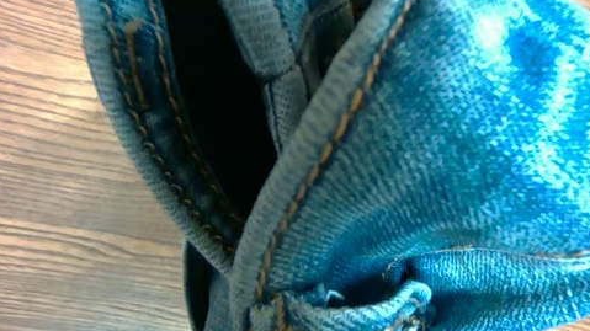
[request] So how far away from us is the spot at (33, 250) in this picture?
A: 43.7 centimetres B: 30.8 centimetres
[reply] B
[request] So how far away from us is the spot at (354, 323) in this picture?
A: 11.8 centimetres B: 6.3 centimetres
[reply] B
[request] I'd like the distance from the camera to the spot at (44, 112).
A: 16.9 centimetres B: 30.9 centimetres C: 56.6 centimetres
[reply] B
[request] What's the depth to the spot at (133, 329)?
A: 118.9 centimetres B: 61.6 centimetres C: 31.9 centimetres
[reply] C
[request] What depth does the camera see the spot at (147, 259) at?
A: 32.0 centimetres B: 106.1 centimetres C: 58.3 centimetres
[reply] A
